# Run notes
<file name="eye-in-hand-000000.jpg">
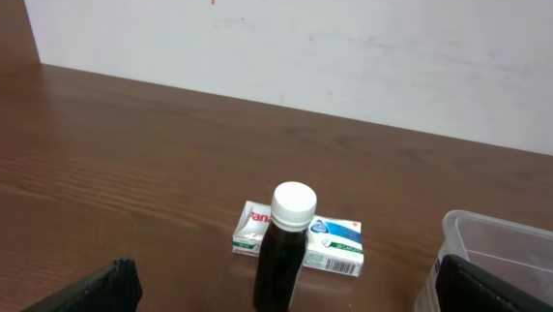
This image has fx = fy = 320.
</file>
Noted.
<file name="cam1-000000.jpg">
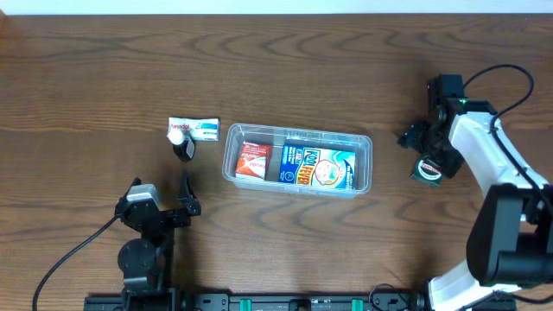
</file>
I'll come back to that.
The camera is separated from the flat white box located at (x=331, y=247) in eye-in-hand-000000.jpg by 28 cm.
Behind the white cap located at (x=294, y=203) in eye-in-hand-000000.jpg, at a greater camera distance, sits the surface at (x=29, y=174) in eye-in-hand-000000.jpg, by 16 cm.
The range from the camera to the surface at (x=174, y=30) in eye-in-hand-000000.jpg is 58 cm.
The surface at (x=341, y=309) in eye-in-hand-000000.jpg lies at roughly 26 cm from the camera.
